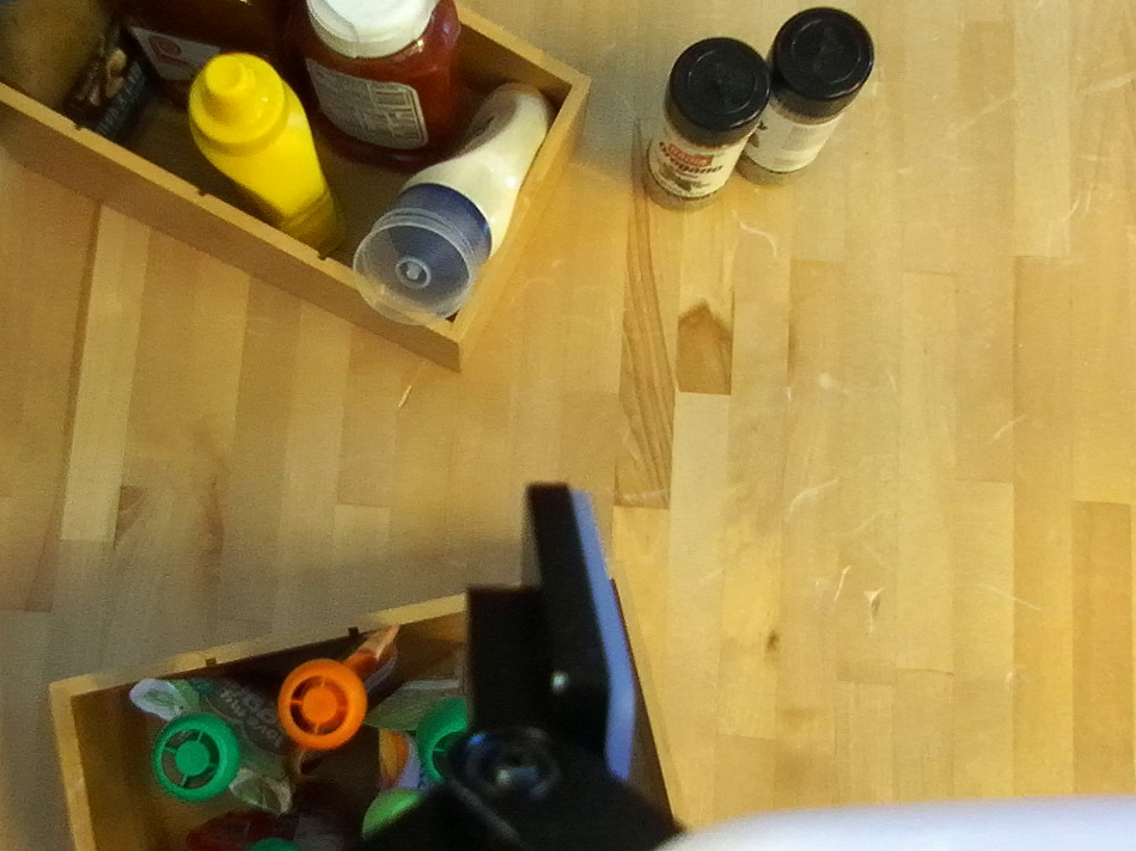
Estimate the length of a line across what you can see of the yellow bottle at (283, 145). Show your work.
Real size ≈ 3.9 cm
Edges: (237, 184), (308, 124)
Size in the image = √((308 - 237)² + (184 - 124)²) = 93 px
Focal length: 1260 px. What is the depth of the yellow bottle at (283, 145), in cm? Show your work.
Depth = focal length · real size / size in the image = 1260 · 3.9 / 93 = 52.8 cm
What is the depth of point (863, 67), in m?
0.553
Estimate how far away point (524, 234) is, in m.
0.632
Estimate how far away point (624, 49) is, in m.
0.673
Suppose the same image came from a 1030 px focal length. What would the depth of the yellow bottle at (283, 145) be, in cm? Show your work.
Depth = focal length · real size / size in the image = 1030 · 3.9 / 93 = 43.2 cm
